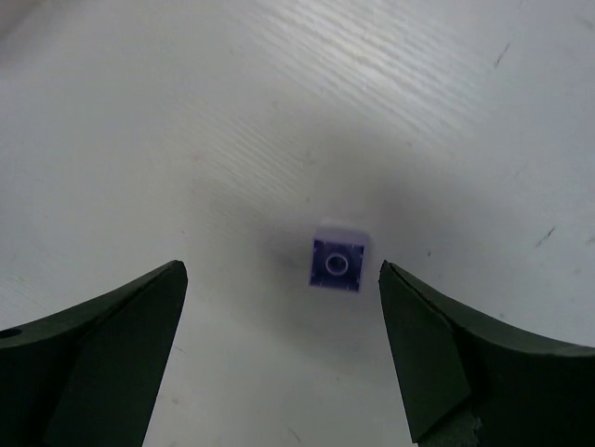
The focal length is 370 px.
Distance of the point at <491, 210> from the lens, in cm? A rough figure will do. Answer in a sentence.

Relative to the camera, the point at <491, 210> sits at a depth of 21 cm.

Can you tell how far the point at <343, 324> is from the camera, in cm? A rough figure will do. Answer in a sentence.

The point at <343, 324> appears at a camera distance of 25 cm.

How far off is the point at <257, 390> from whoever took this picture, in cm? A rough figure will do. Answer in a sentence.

The range from the camera to the point at <257, 390> is 28 cm.

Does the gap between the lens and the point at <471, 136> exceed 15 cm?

yes

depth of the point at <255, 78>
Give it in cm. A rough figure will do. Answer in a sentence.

The camera is separated from the point at <255, 78> by 21 cm.

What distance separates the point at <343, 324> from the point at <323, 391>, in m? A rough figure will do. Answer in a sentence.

The direct distance between the point at <343, 324> and the point at <323, 391> works out to 0.06 m.

